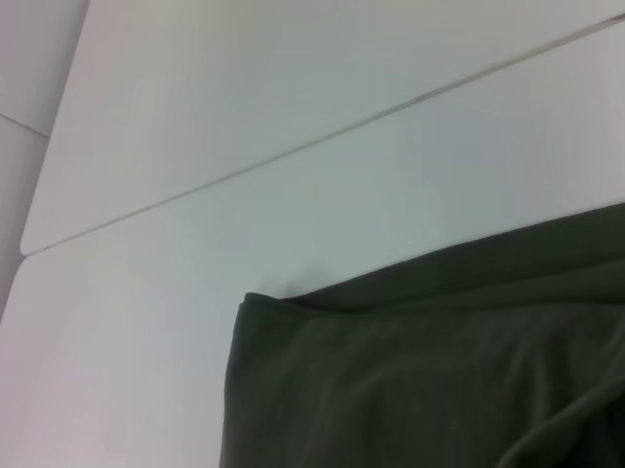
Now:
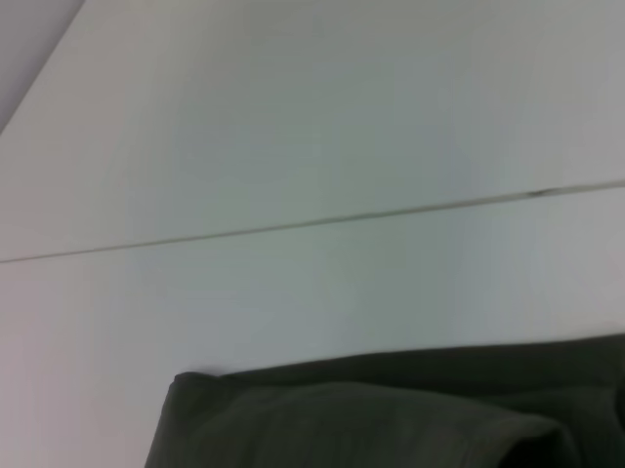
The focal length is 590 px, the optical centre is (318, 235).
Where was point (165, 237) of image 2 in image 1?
[232, 170]
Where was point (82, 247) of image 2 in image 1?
[157, 198]
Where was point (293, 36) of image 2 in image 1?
out of view
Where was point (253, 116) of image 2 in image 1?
[292, 25]
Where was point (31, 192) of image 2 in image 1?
[99, 159]
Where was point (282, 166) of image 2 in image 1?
[333, 67]
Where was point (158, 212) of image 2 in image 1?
[220, 147]
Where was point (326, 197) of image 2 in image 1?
[386, 87]
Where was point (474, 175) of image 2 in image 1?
[547, 19]
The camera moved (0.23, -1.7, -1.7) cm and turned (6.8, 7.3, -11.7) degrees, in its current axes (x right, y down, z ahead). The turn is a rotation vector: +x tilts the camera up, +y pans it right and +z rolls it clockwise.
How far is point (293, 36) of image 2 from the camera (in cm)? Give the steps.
Match in image 1: out of view, so can't triangulate
Estimated depth ≈ 56.0 cm
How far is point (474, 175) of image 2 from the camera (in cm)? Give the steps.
Match in image 1: (547, 19)
Lens distortion: small
With the camera's turn undone = (547, 19) rotated by (-6.8, -7.3, 11.7) degrees = (488, 142)
Parallax in y = 142 - 175 = -33 px
Pixels from centre = 142 - 235 = -93 px
Depth = (focal length · move down - pixels from centre · move ahead) / parallax = (590 · (-1.7) - (-93) · (-1.7)) / (-33) = (-1003 - 158.1) / (-33) = -1161.1 / (-33) = 35.2 cm
